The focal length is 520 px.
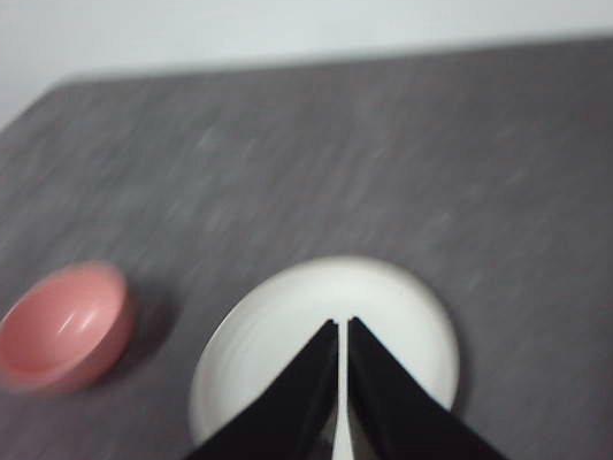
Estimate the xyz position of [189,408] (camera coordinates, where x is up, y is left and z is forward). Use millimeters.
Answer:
(-145, 94, 434)

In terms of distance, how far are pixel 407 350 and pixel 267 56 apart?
58.0 cm

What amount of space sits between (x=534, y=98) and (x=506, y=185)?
0.490 feet

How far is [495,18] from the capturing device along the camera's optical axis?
26.31 inches

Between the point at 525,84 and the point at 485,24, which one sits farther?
the point at 485,24

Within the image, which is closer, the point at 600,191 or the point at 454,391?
the point at 454,391

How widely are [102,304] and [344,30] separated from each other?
501 mm

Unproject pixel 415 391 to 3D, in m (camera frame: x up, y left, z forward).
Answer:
(-0.027, -0.018, 0.087)

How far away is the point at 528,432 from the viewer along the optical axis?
1.130 ft

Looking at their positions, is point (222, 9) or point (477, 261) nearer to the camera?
point (477, 261)

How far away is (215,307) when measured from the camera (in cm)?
50.1

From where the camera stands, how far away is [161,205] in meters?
0.641

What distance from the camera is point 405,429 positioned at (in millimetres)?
76

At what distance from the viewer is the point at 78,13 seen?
876 mm

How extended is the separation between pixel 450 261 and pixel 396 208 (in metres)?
0.089

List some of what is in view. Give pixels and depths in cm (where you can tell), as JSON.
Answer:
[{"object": "plate", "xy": [326, 315]}, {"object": "bowl", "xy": [61, 324], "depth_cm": 51.8}]

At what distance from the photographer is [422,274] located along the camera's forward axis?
1.505ft

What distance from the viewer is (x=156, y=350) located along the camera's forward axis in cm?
48.6
